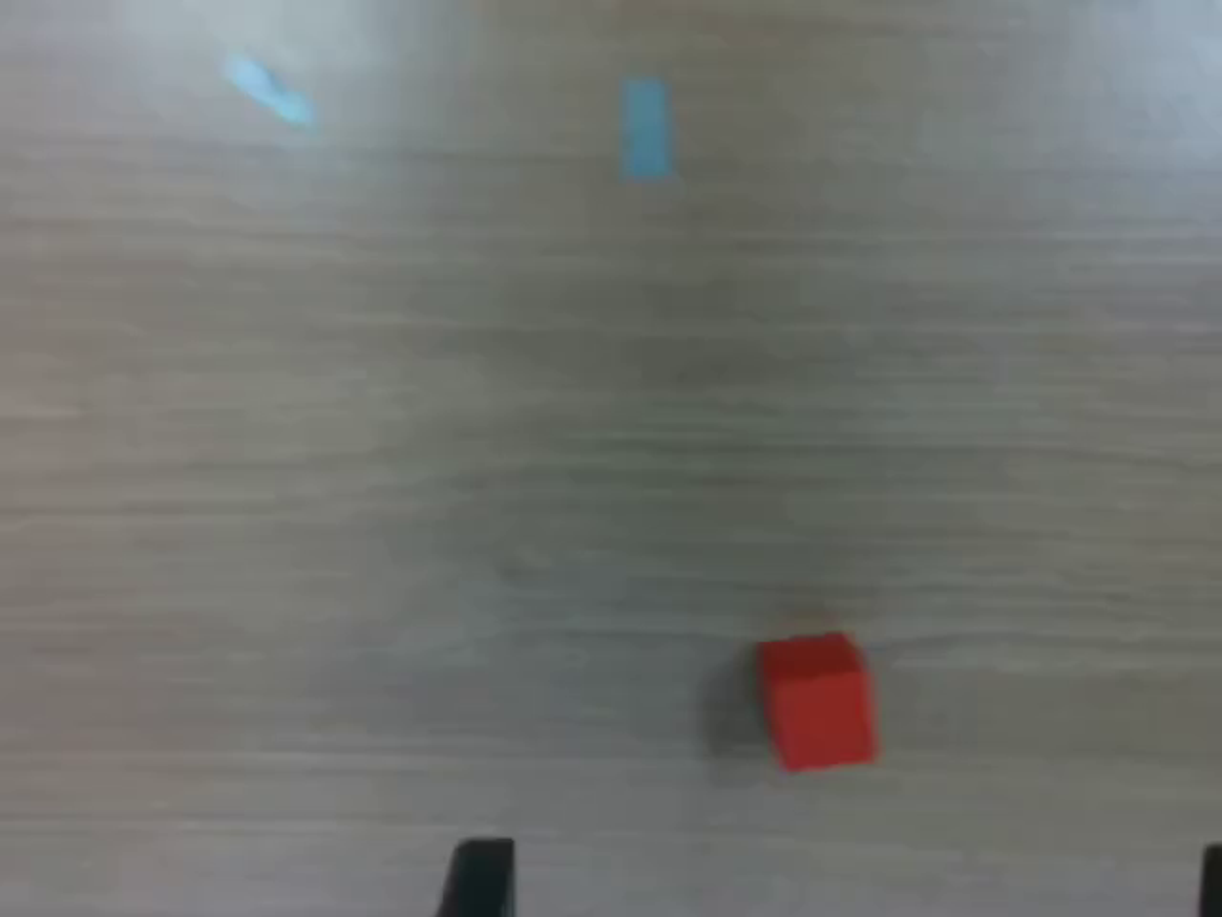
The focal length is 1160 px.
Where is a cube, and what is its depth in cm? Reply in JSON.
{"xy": [812, 677], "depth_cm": 29.4}
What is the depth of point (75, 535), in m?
0.309
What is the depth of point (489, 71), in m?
0.289
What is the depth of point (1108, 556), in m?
0.318
